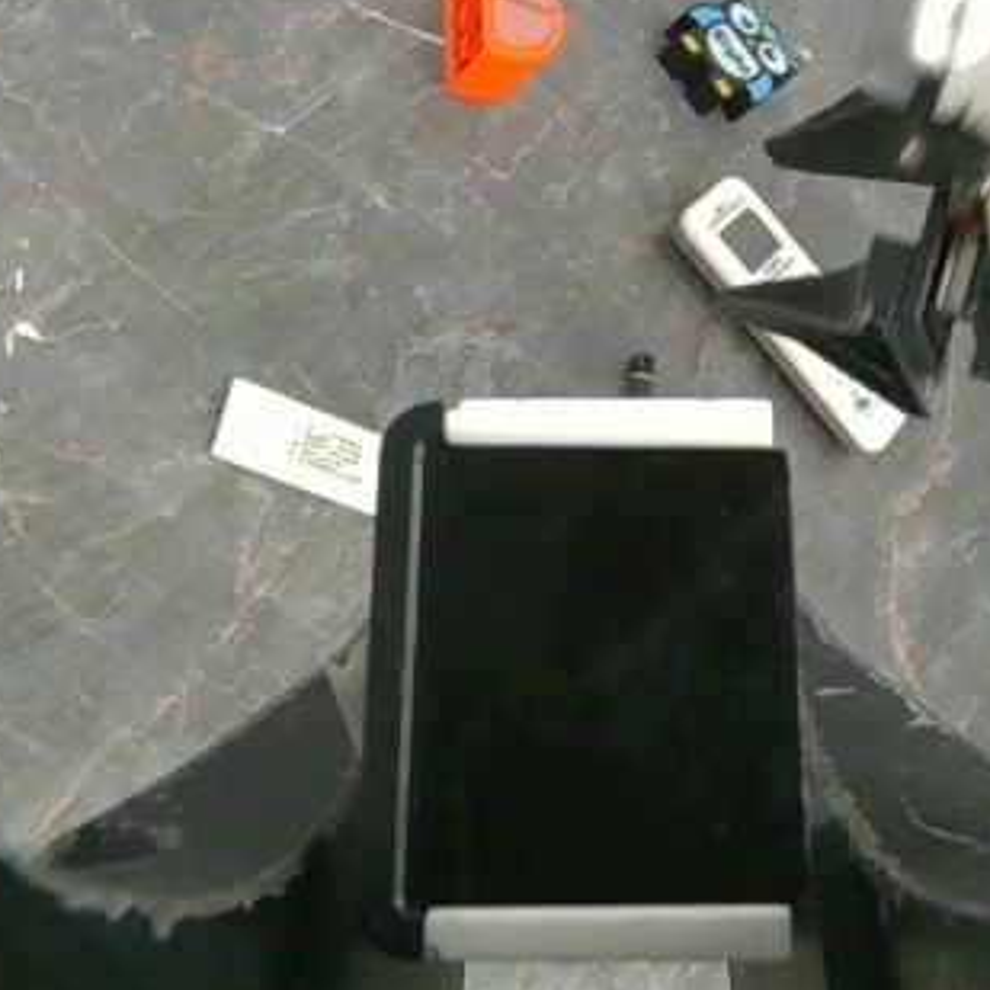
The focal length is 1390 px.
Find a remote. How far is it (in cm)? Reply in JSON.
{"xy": [738, 245], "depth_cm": 58.9}
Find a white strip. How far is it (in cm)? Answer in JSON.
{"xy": [664, 933], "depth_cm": 7.2}
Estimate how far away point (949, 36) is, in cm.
29.4
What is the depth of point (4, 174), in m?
0.43
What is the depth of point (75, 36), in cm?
47.0
